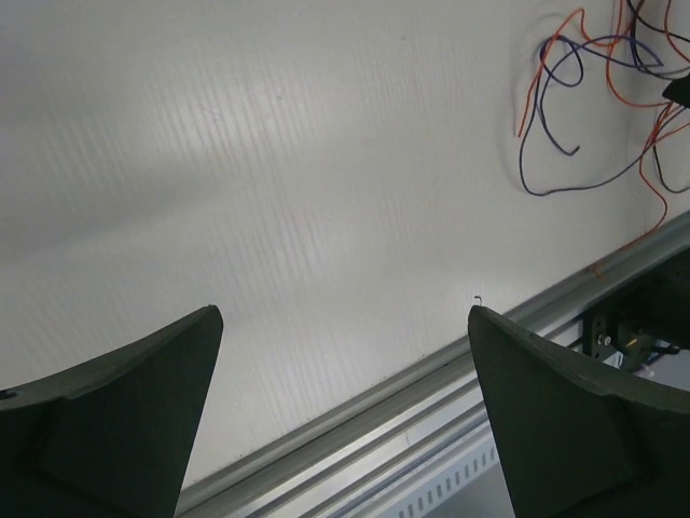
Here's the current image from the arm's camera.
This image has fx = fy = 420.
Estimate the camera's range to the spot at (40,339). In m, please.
In camera coordinates, the spot at (40,339) has a depth of 0.21 m.

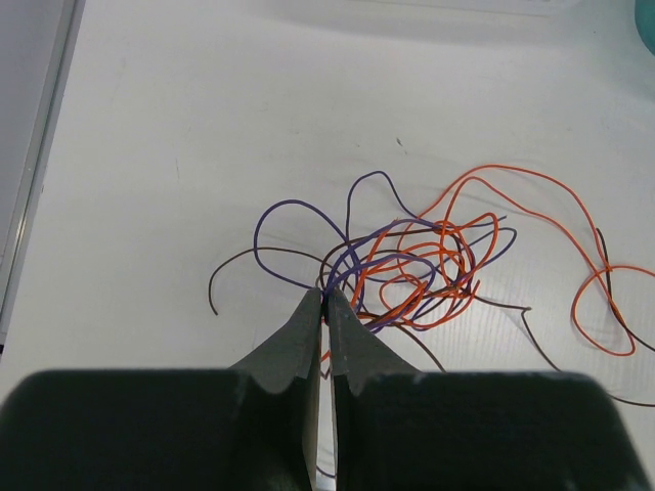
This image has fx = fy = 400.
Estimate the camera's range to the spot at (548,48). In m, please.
In camera coordinates, the spot at (548,48) has a depth of 0.32 m.

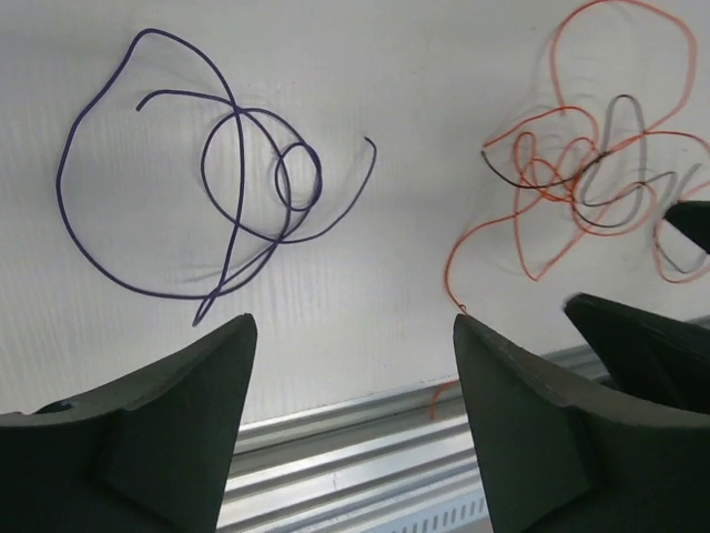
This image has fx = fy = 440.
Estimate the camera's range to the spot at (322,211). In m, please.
In camera coordinates, the spot at (322,211) has a depth of 0.27 m.

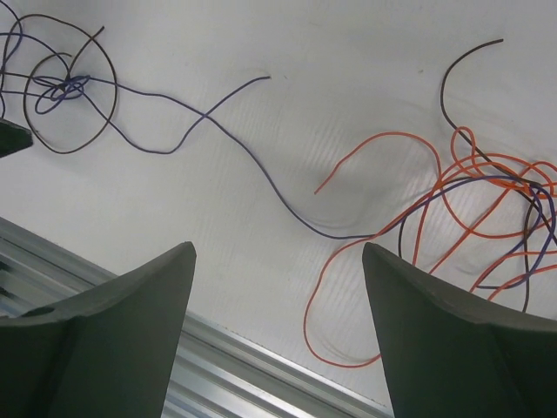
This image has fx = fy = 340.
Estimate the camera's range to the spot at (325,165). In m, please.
In camera coordinates, the spot at (325,165) has a depth of 0.28 m.

